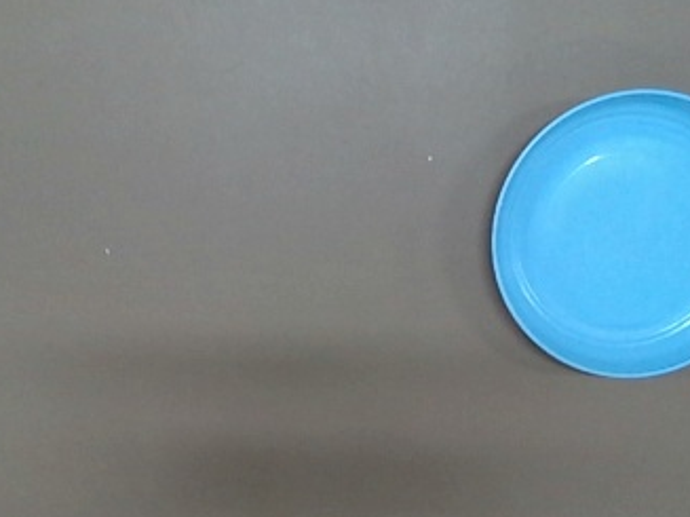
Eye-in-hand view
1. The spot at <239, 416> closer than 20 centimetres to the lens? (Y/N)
N
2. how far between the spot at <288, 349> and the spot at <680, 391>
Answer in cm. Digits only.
28.9
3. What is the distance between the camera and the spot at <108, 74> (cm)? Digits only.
56.8
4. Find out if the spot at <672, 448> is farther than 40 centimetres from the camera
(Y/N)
Y
